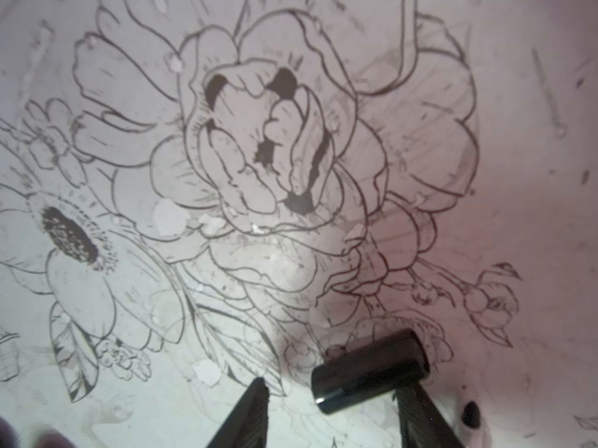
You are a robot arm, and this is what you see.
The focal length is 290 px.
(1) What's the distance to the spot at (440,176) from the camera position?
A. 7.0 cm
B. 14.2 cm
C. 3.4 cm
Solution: A
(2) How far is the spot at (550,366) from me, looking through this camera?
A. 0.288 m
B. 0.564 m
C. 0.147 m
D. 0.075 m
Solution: D
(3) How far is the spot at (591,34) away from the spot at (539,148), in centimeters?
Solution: 2.2 cm.
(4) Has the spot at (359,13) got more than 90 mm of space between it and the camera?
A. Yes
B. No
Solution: B
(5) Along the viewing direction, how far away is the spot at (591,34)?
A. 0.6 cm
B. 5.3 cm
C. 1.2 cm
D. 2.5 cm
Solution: B
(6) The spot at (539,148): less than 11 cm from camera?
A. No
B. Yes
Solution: B
